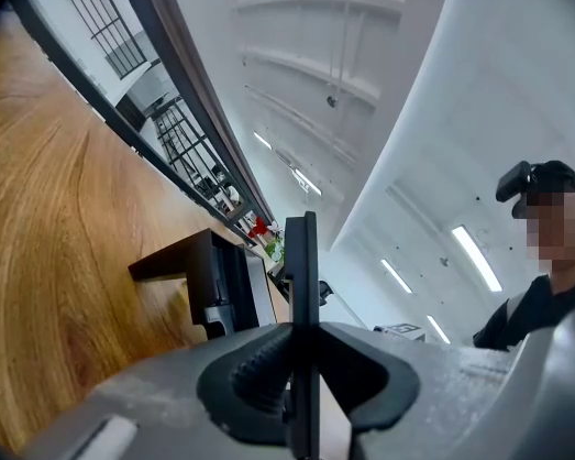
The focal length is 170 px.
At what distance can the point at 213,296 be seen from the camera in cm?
9.7

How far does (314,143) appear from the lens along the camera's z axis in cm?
372.1

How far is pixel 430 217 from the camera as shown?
2.48 metres

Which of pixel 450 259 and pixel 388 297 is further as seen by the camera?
pixel 388 297

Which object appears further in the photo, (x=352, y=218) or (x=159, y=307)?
(x=352, y=218)

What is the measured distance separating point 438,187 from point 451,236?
99.0 centimetres

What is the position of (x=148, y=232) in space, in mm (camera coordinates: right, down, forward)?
(-186, 2, 189)

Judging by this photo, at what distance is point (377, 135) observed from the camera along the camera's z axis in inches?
47.05

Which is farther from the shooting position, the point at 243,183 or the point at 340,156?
the point at 340,156

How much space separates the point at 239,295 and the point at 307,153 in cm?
462.9

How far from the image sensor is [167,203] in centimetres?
30.0

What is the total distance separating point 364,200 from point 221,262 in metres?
2.65

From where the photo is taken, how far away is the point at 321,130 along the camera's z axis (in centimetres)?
334.7

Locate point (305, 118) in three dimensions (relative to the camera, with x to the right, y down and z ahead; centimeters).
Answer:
(38.2, -261.5, 346.8)

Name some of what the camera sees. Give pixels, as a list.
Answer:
- handset (302, 250)

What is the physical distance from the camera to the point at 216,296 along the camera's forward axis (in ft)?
0.32

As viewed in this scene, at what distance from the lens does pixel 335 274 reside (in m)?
4.65

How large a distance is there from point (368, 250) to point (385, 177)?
3.22 metres
